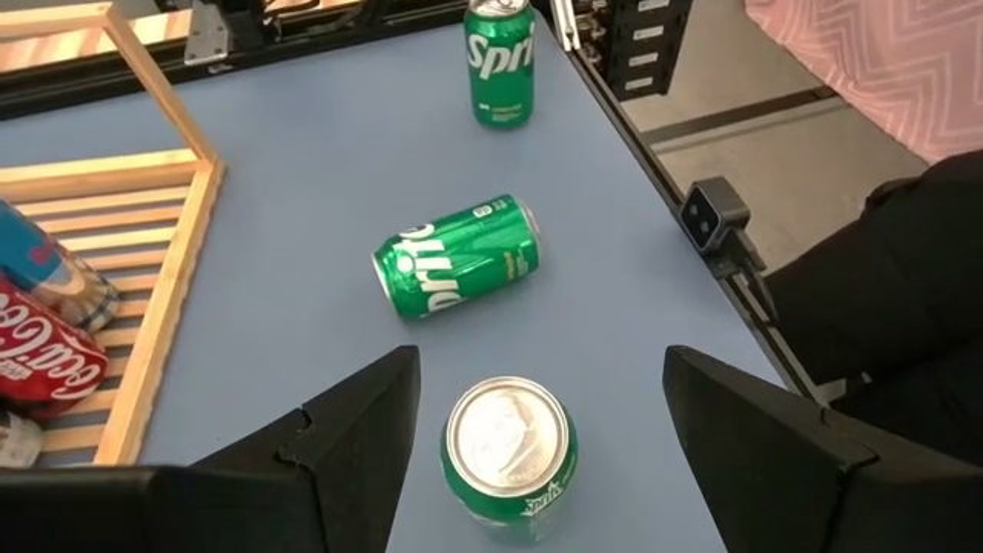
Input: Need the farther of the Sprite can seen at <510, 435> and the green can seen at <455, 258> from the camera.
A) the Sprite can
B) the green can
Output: B
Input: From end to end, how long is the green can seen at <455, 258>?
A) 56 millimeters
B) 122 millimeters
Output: B
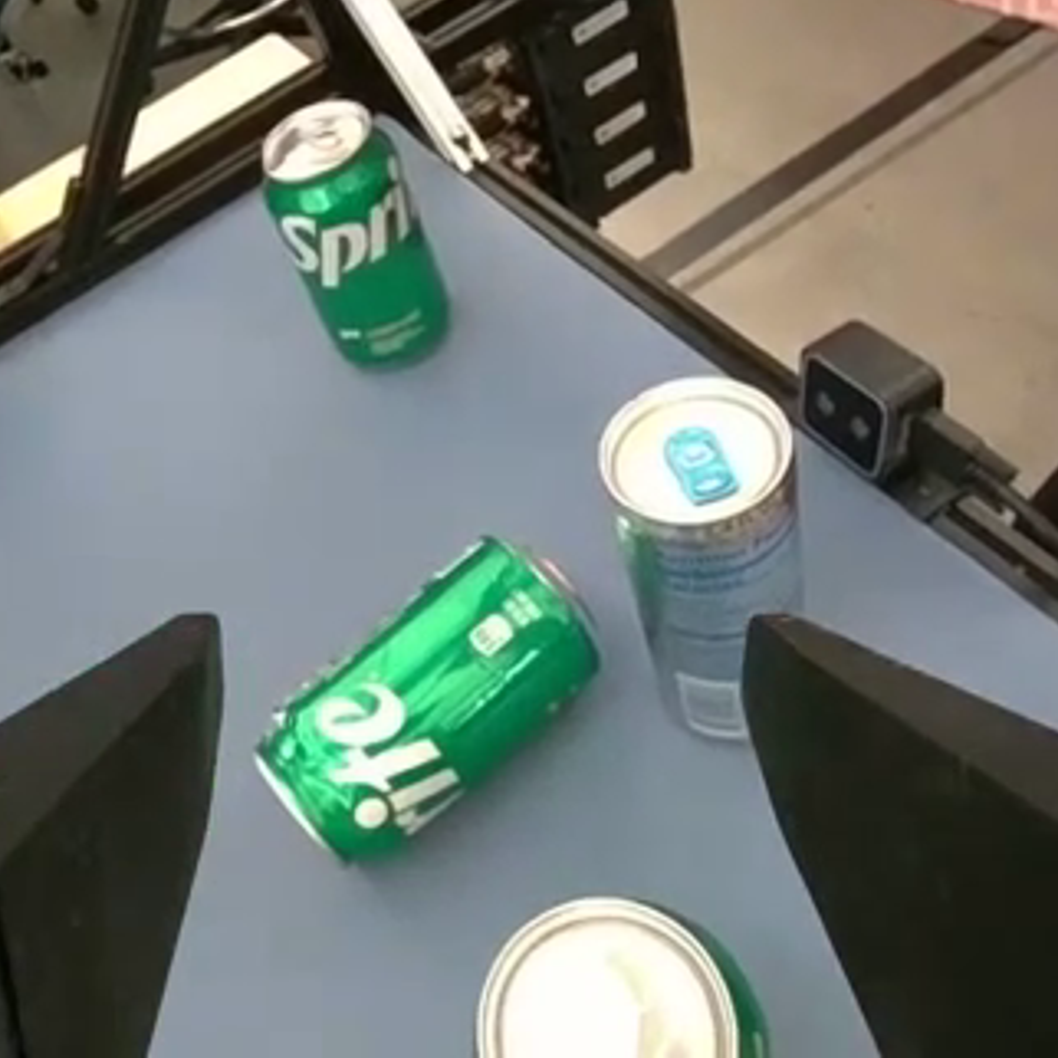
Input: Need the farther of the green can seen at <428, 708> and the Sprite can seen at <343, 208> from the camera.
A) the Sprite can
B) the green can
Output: A
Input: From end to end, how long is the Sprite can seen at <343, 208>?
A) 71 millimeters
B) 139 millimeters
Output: B
